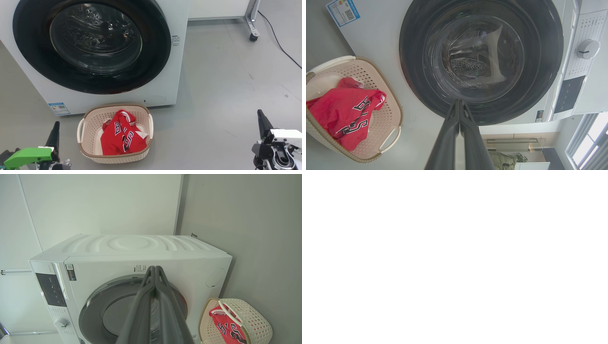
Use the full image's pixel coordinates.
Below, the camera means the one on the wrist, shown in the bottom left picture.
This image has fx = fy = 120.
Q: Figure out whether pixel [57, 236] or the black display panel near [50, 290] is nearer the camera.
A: black display panel near [50, 290]
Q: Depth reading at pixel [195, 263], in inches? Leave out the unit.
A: 17.5
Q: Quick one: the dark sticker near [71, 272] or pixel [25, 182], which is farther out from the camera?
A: pixel [25, 182]
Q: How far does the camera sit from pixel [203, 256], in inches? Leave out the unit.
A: 17.8
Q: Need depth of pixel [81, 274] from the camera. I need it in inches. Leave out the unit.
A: 15.4
